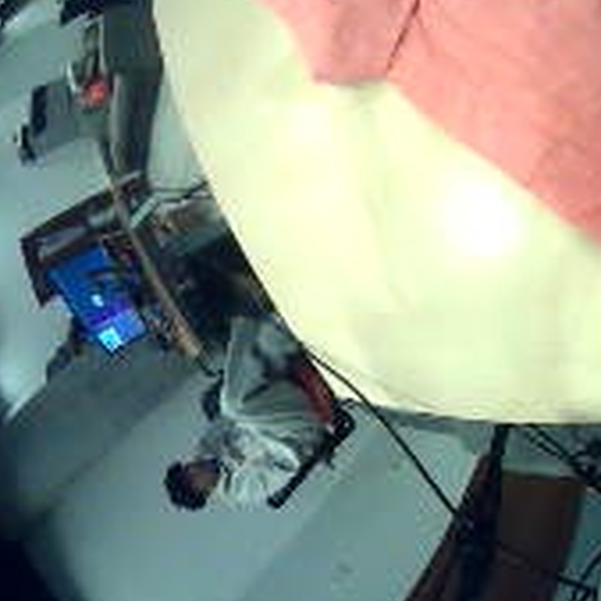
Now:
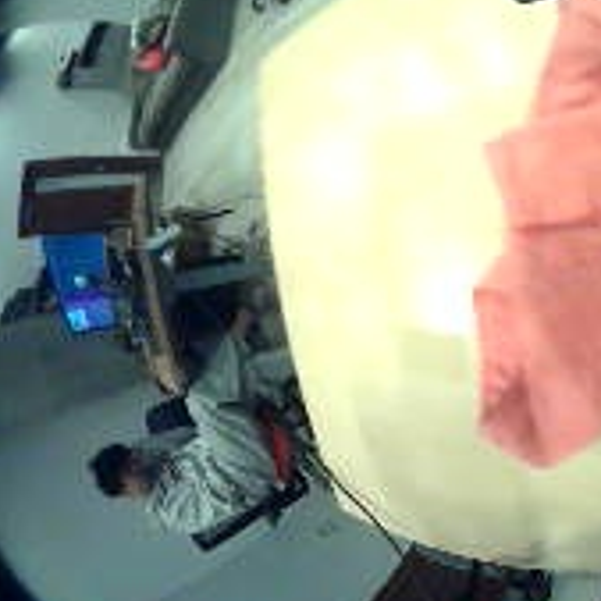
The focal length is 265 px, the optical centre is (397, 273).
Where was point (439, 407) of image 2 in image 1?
[326, 150]
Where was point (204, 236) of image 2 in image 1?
[204, 223]
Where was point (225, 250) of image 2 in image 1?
hidden
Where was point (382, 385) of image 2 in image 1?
[279, 172]
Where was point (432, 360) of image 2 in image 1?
[298, 96]
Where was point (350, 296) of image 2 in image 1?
[231, 100]
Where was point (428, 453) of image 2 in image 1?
[350, 235]
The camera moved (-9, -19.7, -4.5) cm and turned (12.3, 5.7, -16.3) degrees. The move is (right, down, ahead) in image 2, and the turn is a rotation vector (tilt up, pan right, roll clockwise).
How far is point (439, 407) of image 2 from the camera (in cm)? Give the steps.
In image 1: (326, 150)
Lens distortion: too large to triangulate
Depth by eye ≈ 24.2 cm
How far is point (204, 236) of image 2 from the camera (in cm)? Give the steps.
In image 1: (204, 223)
Lens distortion: too large to triangulate
Depth by eye ≈ 203.1 cm
